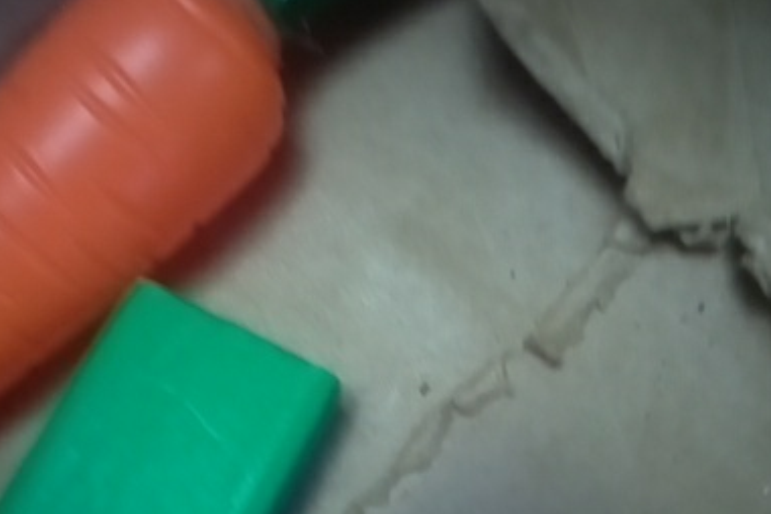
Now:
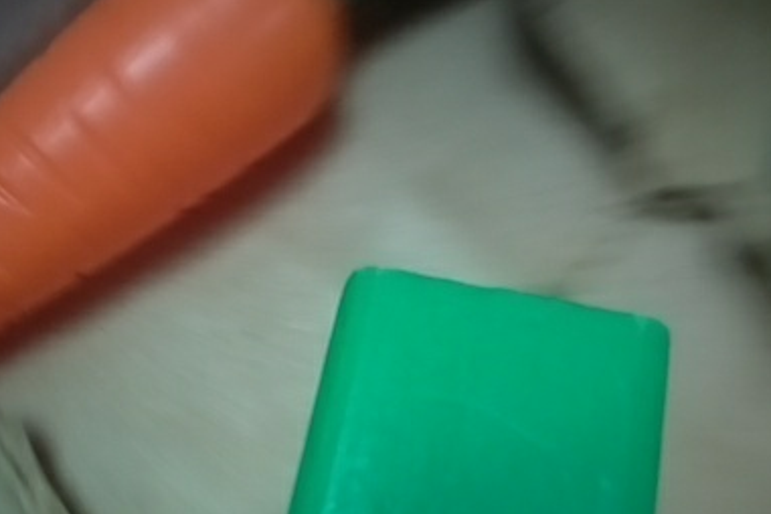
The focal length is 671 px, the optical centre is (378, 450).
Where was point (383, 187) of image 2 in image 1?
[350, 234]
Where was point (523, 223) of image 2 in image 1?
[507, 267]
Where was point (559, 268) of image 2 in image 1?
[549, 316]
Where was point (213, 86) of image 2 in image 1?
[140, 159]
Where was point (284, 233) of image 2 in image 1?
[244, 294]
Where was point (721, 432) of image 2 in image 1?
[731, 491]
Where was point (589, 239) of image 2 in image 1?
[583, 281]
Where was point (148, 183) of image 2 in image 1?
[82, 271]
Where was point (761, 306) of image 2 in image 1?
out of view
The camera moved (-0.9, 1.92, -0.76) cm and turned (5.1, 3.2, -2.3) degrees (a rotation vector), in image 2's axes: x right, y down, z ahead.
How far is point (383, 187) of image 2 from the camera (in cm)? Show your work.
In image 1: (350, 234)
Lens distortion: small
Without the rotation = (350, 234) rotated by (-5.1, -3.2, 2.3) degrees = (321, 296)
Disparity in y = 296 - 187 = 109 px
Pixels from centre = 296 - 450 = -154 px
Depth = (focal length × move down - pixels from centre × move ahead) / disparity = (671 × 1.92 - (-154) × (-0.76)) / 109 = (1288.32 - 117.04) / 109 = 1171.28 / 109 = 10.7 cm
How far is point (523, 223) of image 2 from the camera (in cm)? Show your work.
In image 1: (507, 267)
Lens distortion: small
Without the rotation = (507, 267) rotated by (-5.1, -3.2, 2.3) degrees = (472, 336)
Disparity in y = 336 - 223 = 113 px
Pixels from centre = 336 - 450 = -114 px
Depth = (focal length × move down - pixels from centre × move ahead) / disparity = (671 × 1.92 - (-114) × (-0.76)) / 113 = (1288.32 - 86.64) / 113 = 1201.68 / 113 = 10.6 cm
